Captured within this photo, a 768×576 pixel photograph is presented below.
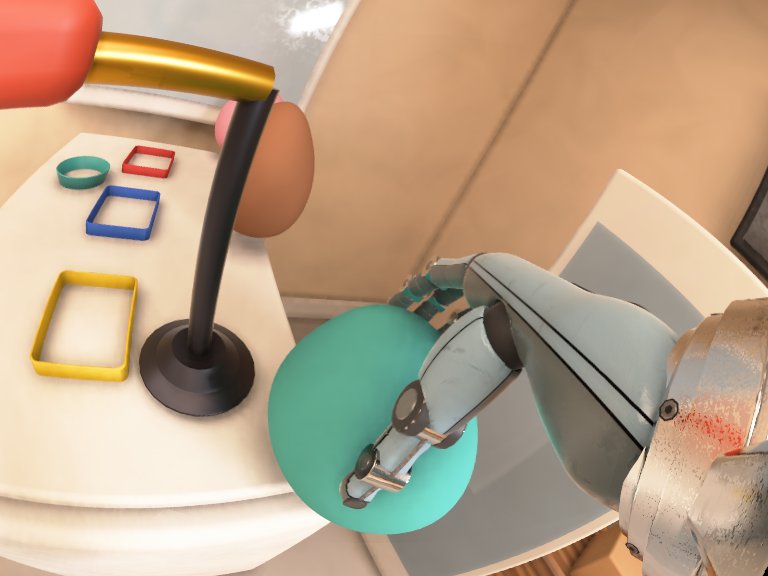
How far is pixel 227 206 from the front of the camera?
0.20m

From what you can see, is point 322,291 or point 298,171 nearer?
point 298,171

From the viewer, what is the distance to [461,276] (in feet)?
0.53

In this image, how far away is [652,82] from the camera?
0.78 metres

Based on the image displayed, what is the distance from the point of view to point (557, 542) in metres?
0.40

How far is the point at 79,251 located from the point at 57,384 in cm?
21.7

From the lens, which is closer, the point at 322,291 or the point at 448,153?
the point at 448,153

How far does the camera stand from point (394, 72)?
103.9cm

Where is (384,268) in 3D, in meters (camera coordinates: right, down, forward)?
(0.003, -0.104, 1.729)

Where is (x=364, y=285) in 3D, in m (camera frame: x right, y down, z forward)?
(-0.105, -0.013, 1.749)

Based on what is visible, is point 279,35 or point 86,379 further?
point 279,35

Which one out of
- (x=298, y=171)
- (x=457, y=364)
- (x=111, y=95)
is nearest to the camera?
(x=457, y=364)

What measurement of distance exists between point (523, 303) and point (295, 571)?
106.2 cm

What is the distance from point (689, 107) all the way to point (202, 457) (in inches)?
62.42

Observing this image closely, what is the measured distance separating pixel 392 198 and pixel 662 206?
1197mm

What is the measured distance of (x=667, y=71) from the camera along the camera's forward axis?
0.72 metres

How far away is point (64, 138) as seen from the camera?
62.0 centimetres

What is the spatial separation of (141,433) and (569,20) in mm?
2017

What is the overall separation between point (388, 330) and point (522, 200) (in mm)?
1335

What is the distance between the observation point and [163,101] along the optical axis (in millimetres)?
693

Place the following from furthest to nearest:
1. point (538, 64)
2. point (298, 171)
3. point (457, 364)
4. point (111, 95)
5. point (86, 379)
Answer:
point (538, 64) > point (111, 95) > point (298, 171) > point (86, 379) > point (457, 364)

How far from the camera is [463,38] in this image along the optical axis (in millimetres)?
1023

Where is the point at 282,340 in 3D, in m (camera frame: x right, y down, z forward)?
(-0.127, 0.065, 0.389)
